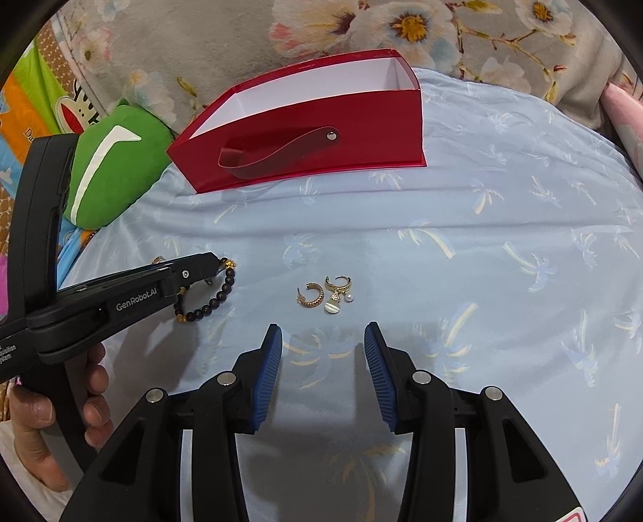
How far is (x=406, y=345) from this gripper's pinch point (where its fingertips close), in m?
0.047

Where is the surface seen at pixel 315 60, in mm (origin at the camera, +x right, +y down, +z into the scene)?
(-13, -373, 328)

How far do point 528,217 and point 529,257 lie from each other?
0.177 ft

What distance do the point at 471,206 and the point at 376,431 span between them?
192 mm

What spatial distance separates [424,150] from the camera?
263mm

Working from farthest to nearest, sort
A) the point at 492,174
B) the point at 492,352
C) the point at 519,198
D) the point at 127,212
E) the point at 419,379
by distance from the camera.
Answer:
the point at 127,212
the point at 492,174
the point at 519,198
the point at 492,352
the point at 419,379

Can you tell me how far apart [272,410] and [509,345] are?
0.144 m

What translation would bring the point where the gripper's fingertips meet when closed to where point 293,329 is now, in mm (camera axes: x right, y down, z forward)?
(-20, 2, 28)

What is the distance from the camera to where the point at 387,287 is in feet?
0.524

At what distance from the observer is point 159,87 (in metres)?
0.361

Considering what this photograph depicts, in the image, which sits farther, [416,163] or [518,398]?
[416,163]

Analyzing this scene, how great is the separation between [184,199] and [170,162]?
10.35 inches

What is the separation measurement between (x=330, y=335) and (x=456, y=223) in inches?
5.26

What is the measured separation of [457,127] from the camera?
0.935 feet

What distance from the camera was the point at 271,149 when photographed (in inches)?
10.06

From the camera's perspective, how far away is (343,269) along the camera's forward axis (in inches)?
6.93

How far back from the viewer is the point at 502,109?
263 millimetres

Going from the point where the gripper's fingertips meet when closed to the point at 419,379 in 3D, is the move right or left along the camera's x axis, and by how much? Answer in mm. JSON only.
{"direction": "right", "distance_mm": 32}

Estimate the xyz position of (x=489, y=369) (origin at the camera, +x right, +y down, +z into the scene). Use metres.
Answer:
(0.093, 0.056, 0.109)

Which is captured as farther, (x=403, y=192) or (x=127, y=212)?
(x=127, y=212)

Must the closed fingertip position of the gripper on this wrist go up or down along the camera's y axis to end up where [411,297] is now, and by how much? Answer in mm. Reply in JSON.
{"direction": "up", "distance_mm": 19}

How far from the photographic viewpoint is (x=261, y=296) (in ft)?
0.588

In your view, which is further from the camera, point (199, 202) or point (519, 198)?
point (199, 202)

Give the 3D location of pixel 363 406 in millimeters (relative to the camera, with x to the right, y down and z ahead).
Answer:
(22, 72, 117)

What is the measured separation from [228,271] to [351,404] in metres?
0.142

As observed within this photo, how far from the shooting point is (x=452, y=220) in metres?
0.183

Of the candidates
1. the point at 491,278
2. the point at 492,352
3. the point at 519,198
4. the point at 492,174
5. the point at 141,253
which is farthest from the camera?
the point at 141,253
